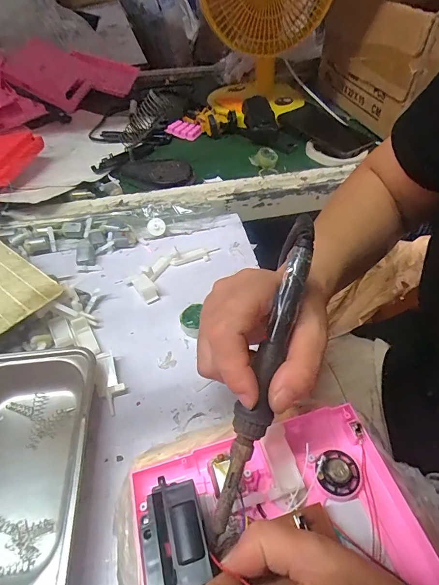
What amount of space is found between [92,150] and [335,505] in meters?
0.636

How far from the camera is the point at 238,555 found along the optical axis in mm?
184

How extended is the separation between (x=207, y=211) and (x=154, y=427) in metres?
0.292

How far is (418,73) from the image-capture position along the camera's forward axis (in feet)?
1.758

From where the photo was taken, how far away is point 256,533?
188mm

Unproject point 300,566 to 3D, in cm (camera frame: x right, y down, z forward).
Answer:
(3.8, 12.9, 17.1)

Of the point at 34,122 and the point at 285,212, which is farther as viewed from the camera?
the point at 34,122

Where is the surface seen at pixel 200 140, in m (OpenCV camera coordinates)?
(-0.034, -0.275, 0.655)

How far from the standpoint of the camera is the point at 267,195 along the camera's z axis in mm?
518

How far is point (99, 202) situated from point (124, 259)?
112mm

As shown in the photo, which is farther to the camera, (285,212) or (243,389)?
(285,212)

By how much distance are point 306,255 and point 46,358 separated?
236 millimetres

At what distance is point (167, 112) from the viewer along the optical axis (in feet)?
2.678

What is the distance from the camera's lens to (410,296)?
0.590 metres

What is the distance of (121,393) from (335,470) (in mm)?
186

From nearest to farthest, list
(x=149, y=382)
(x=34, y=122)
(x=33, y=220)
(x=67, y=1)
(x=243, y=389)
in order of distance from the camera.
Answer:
(x=243, y=389)
(x=149, y=382)
(x=33, y=220)
(x=34, y=122)
(x=67, y=1)

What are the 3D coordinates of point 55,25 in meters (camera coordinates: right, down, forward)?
(-0.369, -0.602, 0.817)

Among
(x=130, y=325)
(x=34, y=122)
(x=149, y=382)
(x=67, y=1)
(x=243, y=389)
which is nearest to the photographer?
(x=243, y=389)

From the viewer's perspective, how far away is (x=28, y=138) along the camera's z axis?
0.549 metres

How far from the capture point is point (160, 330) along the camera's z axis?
370 millimetres

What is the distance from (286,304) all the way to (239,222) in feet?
0.949

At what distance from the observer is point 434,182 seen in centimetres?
31.2

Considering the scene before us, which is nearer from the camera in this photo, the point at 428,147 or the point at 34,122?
the point at 428,147
